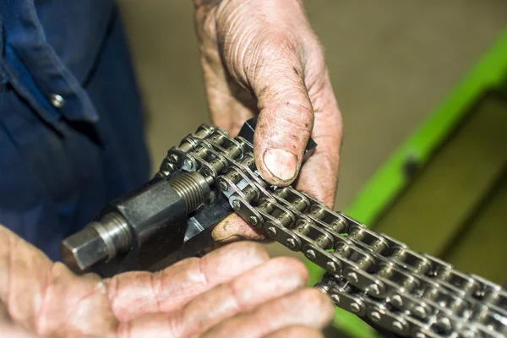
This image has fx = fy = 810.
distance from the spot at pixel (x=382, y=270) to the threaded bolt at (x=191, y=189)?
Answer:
About 9.1 centimetres
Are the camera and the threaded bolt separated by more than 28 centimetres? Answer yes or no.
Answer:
Yes
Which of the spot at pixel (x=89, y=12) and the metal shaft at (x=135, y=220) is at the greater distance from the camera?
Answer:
The spot at pixel (x=89, y=12)
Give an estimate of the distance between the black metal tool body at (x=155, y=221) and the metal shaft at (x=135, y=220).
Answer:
About 1.0 centimetres
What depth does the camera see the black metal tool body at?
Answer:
About 34.8 centimetres
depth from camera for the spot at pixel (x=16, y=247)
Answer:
About 35.5 centimetres
